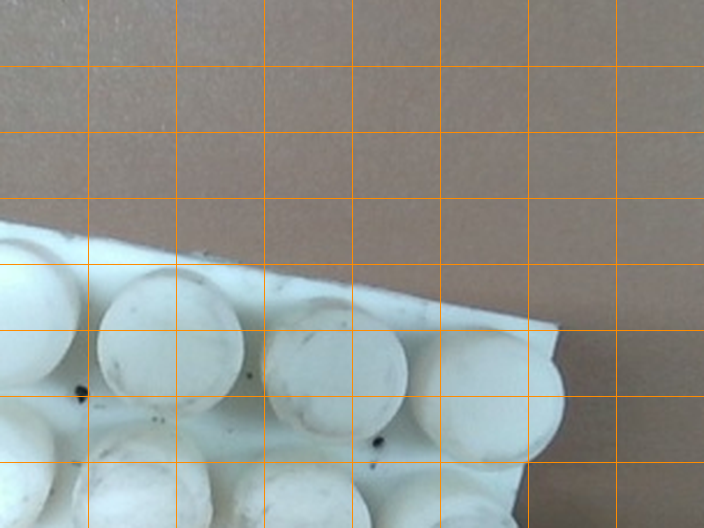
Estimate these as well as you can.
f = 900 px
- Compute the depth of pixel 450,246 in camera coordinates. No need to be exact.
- 19 cm
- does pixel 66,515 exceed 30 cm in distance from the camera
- no
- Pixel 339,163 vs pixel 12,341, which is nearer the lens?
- pixel 12,341
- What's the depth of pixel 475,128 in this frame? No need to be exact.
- 19 cm
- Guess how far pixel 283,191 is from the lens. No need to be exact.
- 19 cm
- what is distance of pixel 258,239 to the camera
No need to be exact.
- 19 cm
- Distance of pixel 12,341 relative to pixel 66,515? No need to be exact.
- 4 cm
